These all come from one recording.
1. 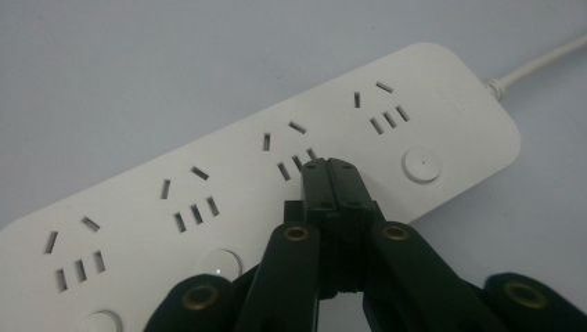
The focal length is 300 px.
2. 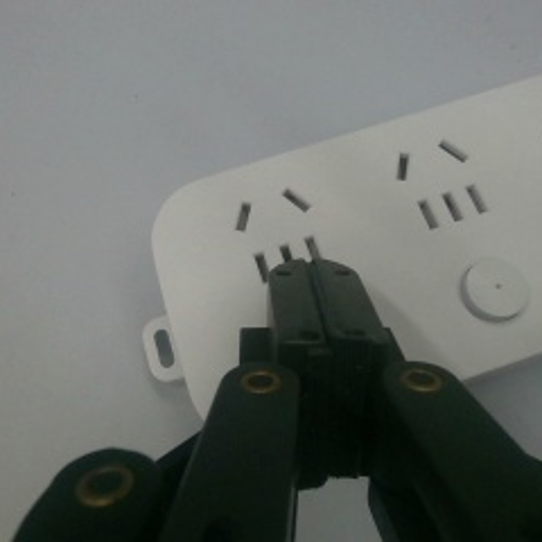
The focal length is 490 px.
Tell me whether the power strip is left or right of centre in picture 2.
right
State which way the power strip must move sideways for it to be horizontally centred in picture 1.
right
